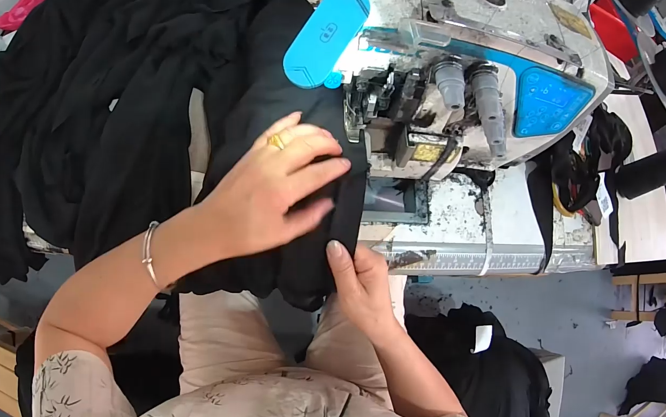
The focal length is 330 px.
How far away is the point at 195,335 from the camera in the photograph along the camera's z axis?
0.498m

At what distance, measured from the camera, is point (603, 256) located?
0.425m

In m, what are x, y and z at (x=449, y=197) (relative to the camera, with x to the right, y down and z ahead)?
(0.156, -0.015, 0.421)

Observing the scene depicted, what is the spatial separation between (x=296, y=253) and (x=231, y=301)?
0.272 m

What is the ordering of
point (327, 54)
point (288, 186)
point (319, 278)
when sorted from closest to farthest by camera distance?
point (327, 54), point (288, 186), point (319, 278)

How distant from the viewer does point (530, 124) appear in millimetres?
289

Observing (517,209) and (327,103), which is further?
(517,209)

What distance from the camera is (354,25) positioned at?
0.612 ft

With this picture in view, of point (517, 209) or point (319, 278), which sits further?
point (517, 209)

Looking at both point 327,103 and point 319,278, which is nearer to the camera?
point 327,103

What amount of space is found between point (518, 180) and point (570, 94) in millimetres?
211

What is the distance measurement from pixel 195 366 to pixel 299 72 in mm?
507

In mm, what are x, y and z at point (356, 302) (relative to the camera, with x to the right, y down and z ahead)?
(24, 91, 310)

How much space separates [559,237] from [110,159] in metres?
0.642

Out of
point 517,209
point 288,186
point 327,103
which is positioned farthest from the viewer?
point 517,209

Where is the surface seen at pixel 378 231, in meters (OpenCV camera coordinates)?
(0.056, 0.028, 0.401)

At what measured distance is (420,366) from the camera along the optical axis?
0.344 m

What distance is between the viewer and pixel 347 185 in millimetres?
308

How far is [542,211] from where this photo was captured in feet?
1.404

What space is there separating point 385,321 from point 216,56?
38.7cm

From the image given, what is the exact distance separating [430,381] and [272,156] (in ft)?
1.014

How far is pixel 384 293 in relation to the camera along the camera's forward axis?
1.054ft

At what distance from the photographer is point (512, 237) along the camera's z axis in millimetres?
416
